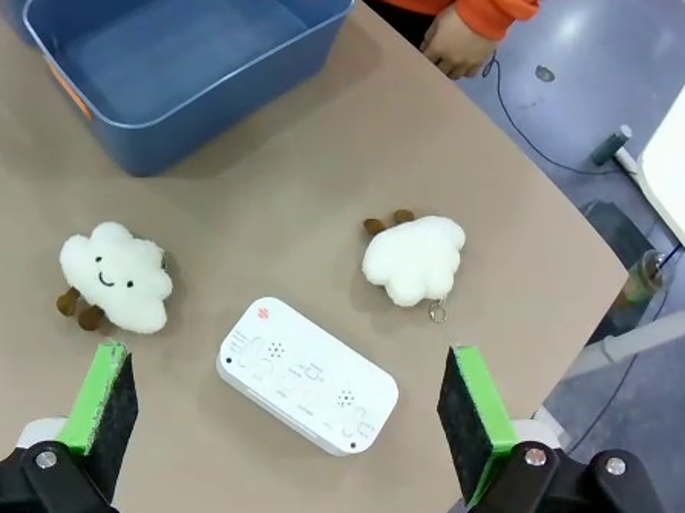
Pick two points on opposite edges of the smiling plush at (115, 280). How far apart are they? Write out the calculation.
Actual size: about 8.1 cm
Edge pixels: (113, 322), (119, 224)
Size in the image = sqrt((119 - 113)^2 + (322 - 224)^2) = 98 px
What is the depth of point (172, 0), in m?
0.594
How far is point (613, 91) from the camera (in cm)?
192.5
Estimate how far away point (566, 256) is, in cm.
52.7
